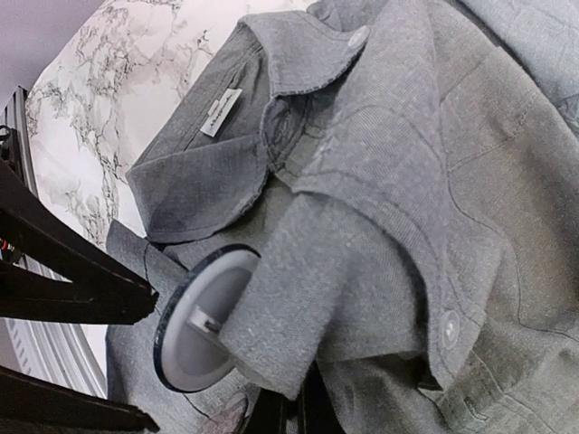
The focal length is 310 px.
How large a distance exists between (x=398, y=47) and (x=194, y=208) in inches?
4.83

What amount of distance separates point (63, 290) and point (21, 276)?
0.020 m

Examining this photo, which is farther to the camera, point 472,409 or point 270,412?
point 472,409

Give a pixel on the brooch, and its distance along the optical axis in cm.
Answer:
(203, 321), 7.4 cm

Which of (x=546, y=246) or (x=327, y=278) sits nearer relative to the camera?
(x=327, y=278)

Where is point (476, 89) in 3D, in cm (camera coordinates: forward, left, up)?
(11.6, -8.9, 5.7)

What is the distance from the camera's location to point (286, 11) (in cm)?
18.8

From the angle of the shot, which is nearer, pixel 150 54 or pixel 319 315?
pixel 319 315

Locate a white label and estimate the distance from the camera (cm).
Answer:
(223, 112), 18.5 cm

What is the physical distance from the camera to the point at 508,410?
93 millimetres

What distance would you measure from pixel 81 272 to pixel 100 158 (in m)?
0.191

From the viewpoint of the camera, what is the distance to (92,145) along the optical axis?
0.747 ft

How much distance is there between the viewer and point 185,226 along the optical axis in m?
0.161

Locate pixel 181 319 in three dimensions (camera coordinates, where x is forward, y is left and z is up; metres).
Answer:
(0.072, 0.025, -0.026)

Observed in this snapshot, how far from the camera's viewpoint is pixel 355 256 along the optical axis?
0.061m

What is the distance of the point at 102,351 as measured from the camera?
0.181 metres

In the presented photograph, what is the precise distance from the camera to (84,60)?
0.275 m

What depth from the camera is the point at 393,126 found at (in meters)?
0.065

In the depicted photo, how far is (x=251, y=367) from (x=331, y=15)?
19.2 centimetres
